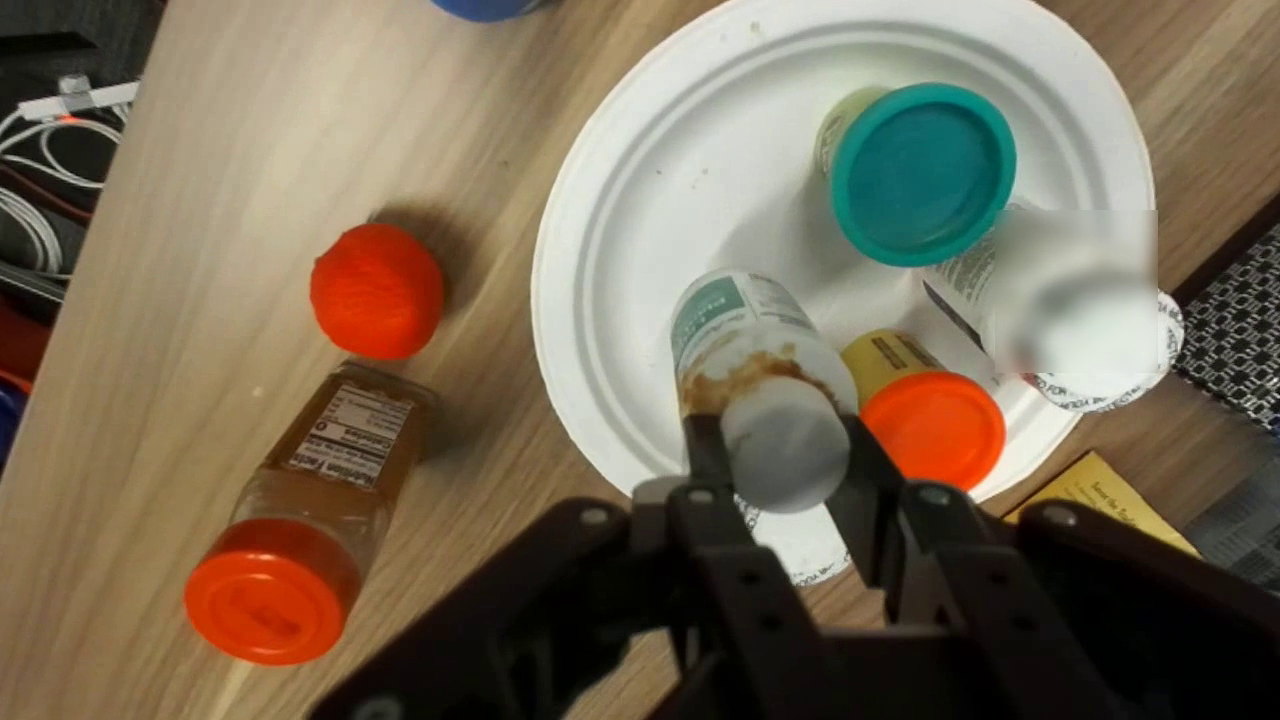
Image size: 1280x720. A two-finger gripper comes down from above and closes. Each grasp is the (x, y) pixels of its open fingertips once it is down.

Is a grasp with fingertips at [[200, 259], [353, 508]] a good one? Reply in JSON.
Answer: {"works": false, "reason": "finger_hits_object"}

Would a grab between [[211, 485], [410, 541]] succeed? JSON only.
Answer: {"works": true}

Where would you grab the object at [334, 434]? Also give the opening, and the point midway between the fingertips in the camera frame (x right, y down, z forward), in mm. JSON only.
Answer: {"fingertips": [[200, 494], [402, 580]], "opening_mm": 66, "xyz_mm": [-106, 55, 230]}

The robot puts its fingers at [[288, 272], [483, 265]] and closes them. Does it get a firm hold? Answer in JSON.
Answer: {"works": true}

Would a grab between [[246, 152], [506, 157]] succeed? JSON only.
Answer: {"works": false, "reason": "misses"}

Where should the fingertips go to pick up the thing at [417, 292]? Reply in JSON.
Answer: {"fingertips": [[307, 218], [468, 335]]}

